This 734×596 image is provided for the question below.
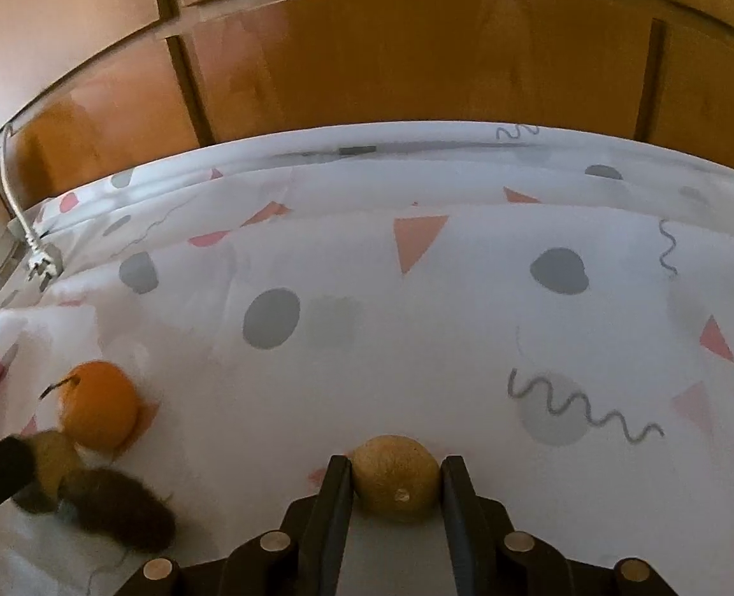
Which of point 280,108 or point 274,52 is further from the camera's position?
point 280,108

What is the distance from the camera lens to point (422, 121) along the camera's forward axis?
11.54 inches

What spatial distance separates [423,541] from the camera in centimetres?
10.2

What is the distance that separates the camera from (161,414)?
0.150 meters

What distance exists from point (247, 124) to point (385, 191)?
161mm

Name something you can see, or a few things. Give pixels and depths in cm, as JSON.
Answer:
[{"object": "dark fruit", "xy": [121, 510], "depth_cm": 8.9}, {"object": "small yellow-brown round fruit", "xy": [396, 485], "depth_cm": 10.0}]

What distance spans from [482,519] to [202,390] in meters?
0.128

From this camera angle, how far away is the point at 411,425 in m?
0.133

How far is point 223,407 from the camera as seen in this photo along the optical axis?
0.489 ft

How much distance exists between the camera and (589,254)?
0.171 meters

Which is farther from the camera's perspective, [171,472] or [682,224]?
[682,224]

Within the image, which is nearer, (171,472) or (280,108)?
(171,472)

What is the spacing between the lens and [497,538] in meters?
0.071

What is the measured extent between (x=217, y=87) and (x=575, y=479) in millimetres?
366

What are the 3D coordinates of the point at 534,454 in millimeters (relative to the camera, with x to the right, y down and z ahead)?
(57, 52, 117)

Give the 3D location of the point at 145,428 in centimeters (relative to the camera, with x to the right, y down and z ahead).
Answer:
(-9.8, 5.3, 14.5)

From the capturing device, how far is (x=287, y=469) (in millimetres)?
127

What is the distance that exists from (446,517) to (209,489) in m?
0.087
